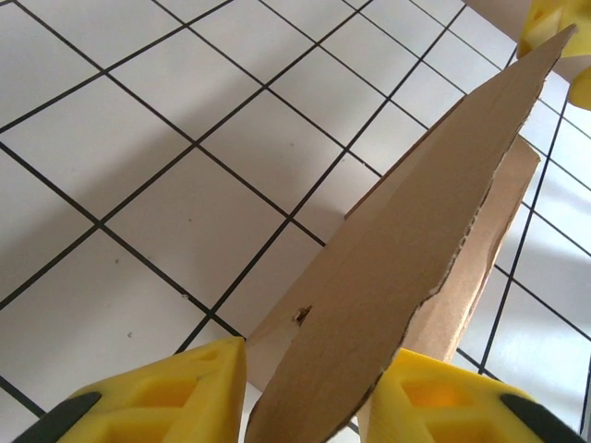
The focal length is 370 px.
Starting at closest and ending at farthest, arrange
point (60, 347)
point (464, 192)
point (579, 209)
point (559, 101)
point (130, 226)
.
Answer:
point (464, 192) → point (60, 347) → point (130, 226) → point (579, 209) → point (559, 101)

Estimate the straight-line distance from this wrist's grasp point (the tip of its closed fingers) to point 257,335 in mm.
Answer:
154

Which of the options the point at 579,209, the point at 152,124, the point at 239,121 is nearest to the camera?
the point at 152,124

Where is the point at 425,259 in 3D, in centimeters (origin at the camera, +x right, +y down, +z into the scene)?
(2.7, 0.8, 7.6)

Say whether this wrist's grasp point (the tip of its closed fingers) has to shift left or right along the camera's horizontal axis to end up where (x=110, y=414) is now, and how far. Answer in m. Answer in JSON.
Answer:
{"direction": "left", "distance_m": 0.031}

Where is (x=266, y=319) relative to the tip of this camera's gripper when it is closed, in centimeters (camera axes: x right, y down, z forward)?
(-2.0, 3.2, 15.9)

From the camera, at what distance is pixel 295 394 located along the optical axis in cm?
8.2

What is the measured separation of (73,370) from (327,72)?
13.72 inches

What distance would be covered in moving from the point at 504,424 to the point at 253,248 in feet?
0.770

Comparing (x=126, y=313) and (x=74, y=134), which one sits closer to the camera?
(x=126, y=313)

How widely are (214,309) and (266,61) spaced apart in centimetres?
25.5

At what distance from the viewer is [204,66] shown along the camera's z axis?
34.3 cm

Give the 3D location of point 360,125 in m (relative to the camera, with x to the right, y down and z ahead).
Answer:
(0.068, -0.101, 0.373)

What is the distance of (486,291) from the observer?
1.090ft

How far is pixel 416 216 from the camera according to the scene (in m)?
0.097

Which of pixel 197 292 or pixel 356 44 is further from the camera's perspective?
pixel 356 44

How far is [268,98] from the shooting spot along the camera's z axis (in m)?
0.350

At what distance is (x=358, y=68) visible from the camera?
410mm

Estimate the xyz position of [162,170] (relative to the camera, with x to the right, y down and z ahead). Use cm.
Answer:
(-10.3, -4.2, 28.5)

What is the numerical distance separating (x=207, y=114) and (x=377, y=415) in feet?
0.980

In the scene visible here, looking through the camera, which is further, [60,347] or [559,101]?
[559,101]

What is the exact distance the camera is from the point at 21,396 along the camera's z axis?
202mm

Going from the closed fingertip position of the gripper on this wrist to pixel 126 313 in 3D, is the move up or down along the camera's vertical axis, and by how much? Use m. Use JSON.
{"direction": "down", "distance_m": 0.024}

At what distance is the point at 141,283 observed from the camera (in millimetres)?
246

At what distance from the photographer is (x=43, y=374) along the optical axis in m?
0.209

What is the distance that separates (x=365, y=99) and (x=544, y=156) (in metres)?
0.247

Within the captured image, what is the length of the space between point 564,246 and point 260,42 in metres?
0.390
